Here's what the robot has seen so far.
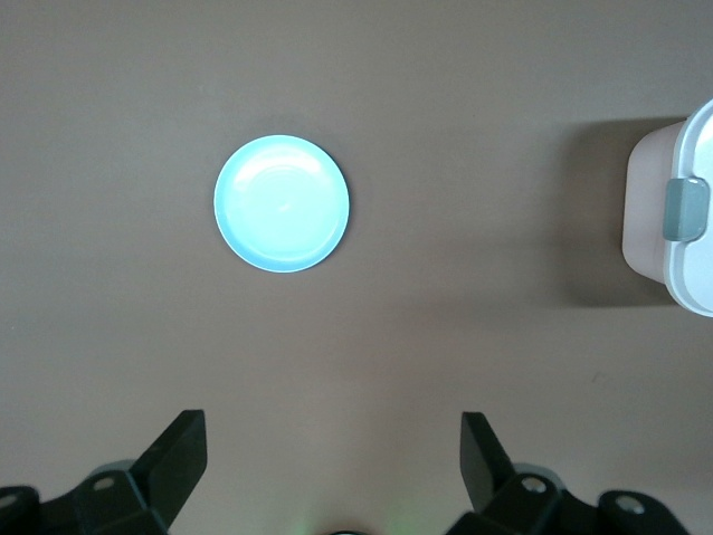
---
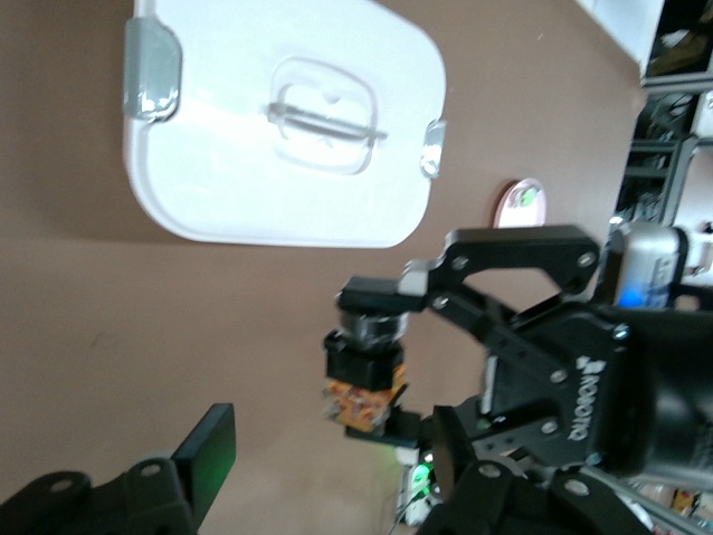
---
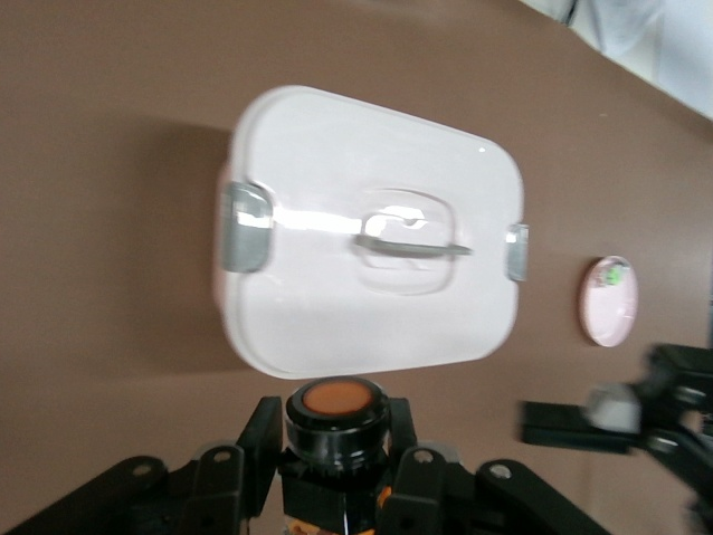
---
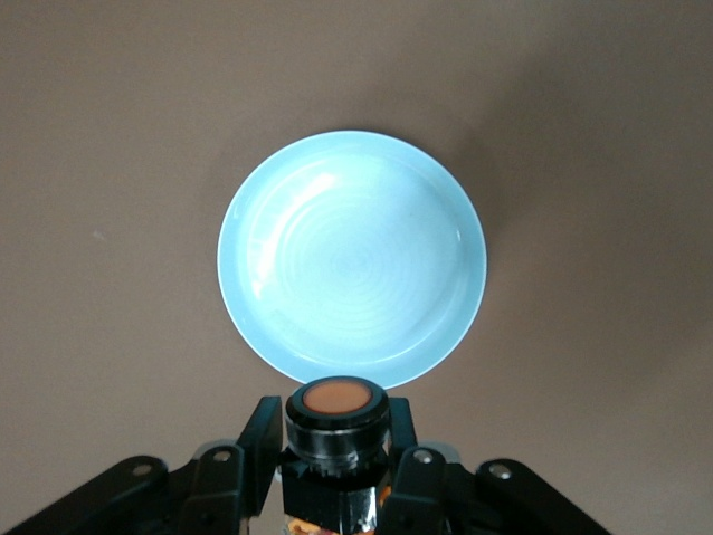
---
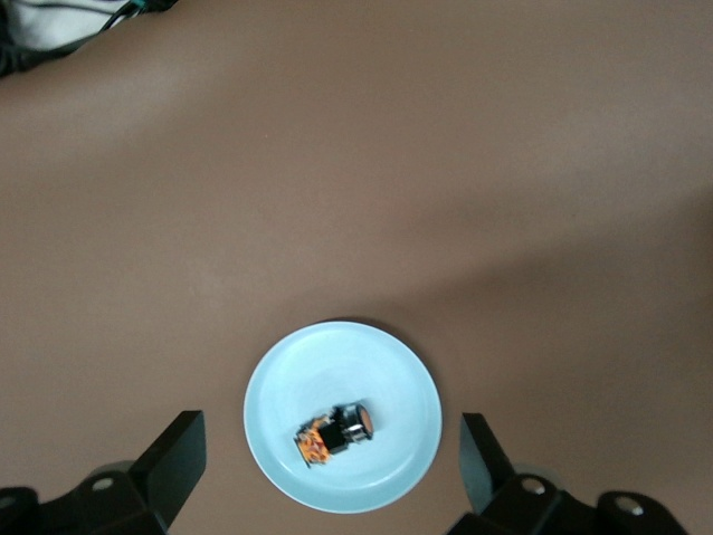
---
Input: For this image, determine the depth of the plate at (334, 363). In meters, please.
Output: about 0.414 m
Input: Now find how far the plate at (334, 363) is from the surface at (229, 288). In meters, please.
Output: about 0.125 m
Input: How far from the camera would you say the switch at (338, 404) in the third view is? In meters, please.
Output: about 0.136 m
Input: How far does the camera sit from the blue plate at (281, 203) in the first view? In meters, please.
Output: about 0.602 m
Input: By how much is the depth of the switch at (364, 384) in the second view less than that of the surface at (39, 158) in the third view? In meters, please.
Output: 0.173 m
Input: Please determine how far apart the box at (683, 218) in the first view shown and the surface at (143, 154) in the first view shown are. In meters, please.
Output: about 0.661 m
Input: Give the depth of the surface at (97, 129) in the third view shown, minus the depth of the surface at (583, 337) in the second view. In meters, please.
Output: 0.221 m
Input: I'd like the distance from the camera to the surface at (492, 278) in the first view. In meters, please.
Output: about 0.614 m
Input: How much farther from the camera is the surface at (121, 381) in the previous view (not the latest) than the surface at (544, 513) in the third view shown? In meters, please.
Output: 0.258 m
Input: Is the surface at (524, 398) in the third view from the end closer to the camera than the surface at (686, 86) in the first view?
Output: no
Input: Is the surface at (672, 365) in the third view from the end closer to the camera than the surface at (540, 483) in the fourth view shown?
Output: no
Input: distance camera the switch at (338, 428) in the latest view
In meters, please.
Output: about 0.393 m
